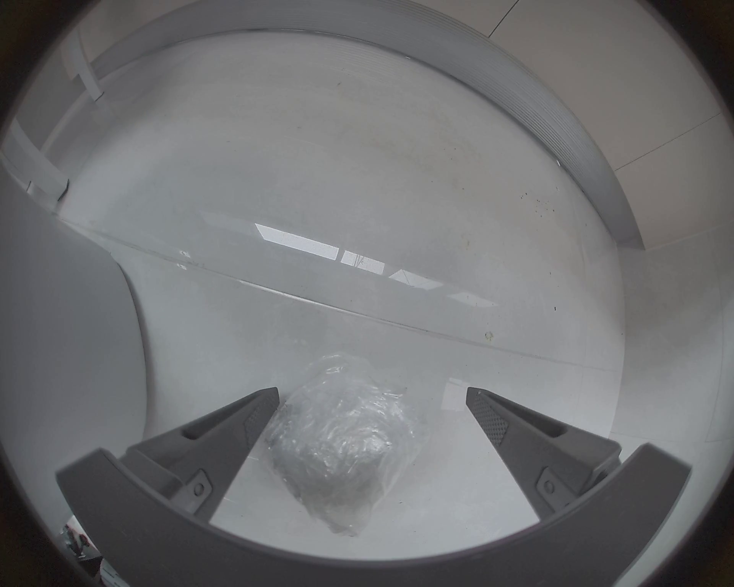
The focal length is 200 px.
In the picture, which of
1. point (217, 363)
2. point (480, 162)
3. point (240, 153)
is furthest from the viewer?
point (480, 162)

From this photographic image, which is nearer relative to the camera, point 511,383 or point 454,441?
point 454,441

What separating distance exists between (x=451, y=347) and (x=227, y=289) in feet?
0.542

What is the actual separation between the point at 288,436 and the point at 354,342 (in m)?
0.075

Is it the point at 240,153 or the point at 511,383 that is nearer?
the point at 240,153

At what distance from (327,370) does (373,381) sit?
0.031 m

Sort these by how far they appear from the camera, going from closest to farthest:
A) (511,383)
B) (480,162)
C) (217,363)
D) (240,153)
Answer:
(217,363)
(240,153)
(511,383)
(480,162)

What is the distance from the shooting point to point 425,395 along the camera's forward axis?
0.438ft

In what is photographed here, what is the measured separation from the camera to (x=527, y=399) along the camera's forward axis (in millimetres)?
161

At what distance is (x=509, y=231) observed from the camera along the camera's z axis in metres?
0.186

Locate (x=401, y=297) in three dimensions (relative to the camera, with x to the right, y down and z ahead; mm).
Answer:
(25, 2, 140)

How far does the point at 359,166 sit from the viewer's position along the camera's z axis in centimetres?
14.8

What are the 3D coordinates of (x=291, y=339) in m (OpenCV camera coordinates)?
(-0.047, 0.028, 0.117)

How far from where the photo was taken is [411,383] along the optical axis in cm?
13.2

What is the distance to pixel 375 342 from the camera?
0.130m

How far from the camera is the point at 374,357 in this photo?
0.128m

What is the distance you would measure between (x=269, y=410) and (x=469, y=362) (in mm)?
147

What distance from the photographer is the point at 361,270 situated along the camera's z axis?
136 millimetres

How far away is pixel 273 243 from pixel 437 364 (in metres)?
0.145

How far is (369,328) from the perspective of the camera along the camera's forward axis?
131 mm

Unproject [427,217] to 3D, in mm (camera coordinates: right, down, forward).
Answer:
(52, -65, 158)

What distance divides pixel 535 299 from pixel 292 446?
268 mm

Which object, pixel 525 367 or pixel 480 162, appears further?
pixel 480 162
